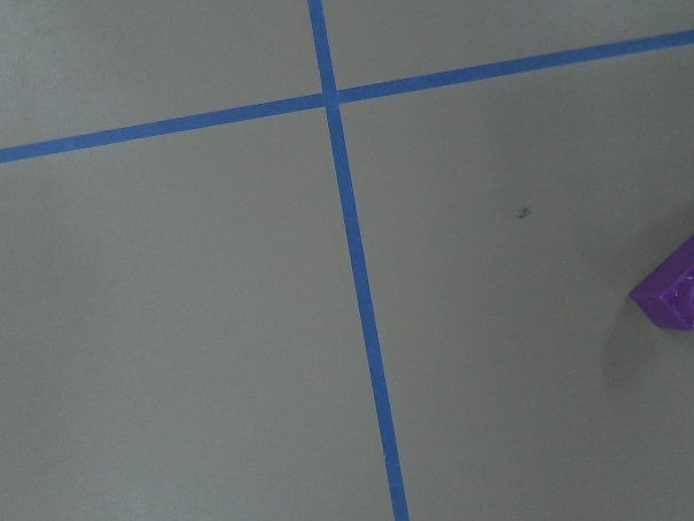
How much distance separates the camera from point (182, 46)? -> 38.3 centimeters
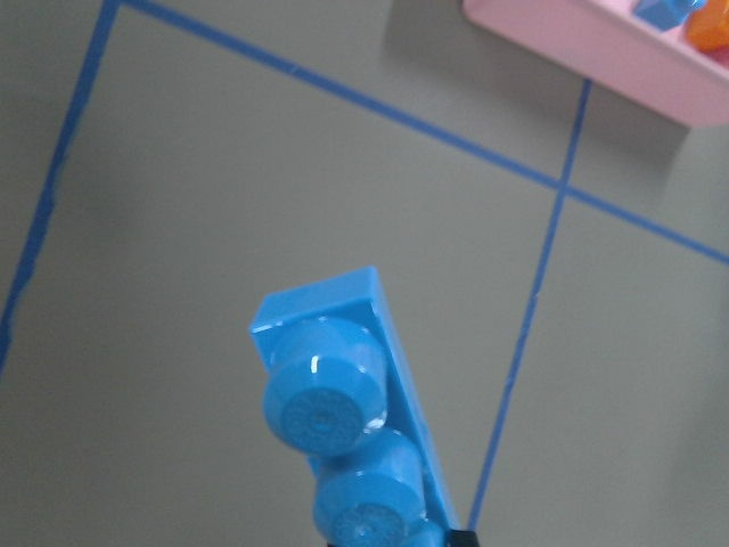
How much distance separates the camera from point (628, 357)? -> 51.9 centimeters
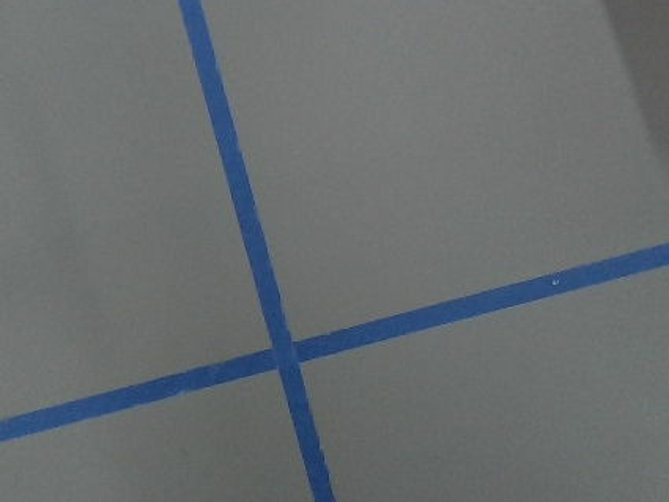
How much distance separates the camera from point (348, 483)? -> 34.1 centimeters
